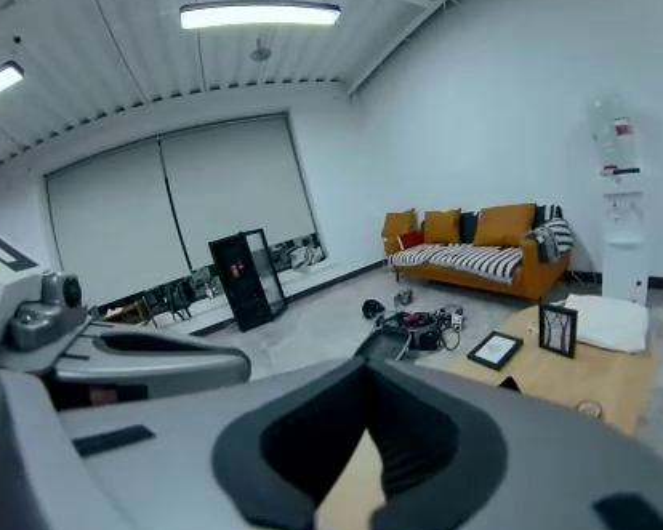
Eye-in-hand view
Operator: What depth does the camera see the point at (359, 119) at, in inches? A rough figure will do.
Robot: ~123 inches.
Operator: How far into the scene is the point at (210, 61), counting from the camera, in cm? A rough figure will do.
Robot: ~189 centimeters.
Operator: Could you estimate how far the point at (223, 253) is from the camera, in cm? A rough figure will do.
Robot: ~256 centimeters.
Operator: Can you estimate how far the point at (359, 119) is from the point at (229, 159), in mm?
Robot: ~1875 millimeters.
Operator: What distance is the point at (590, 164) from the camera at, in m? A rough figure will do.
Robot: ~0.98 meters.
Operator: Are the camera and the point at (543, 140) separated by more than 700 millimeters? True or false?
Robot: True.
